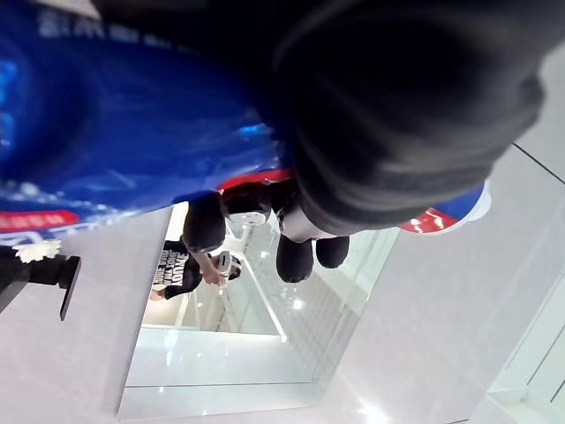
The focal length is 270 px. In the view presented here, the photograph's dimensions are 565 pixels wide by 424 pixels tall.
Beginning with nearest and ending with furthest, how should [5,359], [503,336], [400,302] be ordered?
[5,359], [400,302], [503,336]

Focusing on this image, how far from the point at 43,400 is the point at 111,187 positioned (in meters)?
0.702

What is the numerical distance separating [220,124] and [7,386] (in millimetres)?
715

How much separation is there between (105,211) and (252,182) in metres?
0.048

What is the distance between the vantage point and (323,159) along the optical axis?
0.072 meters

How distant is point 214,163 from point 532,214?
51.70 inches

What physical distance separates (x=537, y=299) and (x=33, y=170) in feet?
5.644

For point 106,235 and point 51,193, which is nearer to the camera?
point 51,193

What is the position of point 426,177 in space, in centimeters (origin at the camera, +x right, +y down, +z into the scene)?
(3.5, -1.1, 6.9)

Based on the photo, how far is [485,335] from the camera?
1.127 meters

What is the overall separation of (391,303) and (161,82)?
0.926 m

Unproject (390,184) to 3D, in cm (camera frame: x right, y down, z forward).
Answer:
(2.6, -1.0, 6.8)

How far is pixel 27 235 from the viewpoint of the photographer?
7.3 cm

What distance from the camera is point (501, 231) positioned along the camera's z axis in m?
0.957

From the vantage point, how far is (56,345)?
48.7 cm

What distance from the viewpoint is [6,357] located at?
460 mm

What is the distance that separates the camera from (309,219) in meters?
0.099

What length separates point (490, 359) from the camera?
1205mm

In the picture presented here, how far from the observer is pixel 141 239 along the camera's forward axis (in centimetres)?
49.0

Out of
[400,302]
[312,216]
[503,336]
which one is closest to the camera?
[312,216]

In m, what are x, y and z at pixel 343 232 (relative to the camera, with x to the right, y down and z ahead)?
(0.021, 0.004, 0.104)

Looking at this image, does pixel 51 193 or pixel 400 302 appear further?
pixel 400 302
